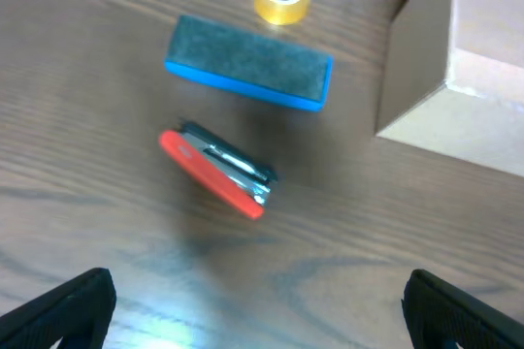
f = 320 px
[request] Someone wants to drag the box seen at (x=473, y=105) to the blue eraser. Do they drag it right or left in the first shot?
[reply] left
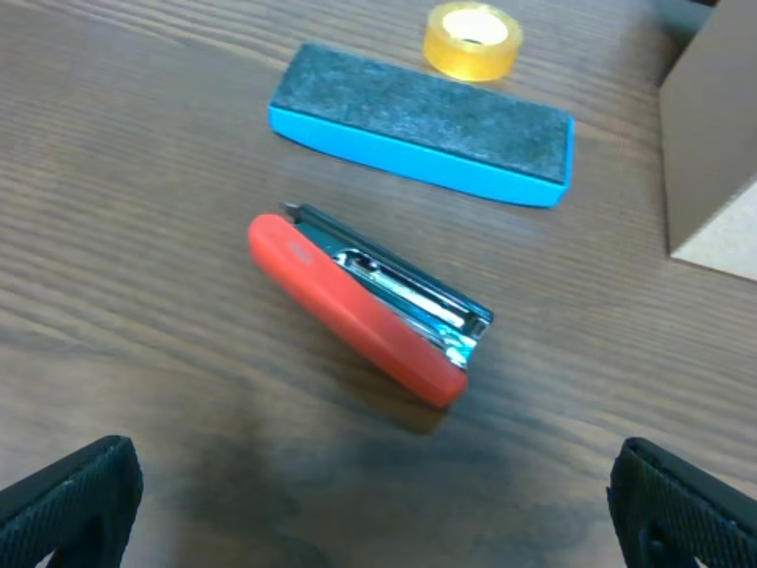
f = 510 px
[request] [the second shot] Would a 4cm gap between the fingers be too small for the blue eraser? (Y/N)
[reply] Y
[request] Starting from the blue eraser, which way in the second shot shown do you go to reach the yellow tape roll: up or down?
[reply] up
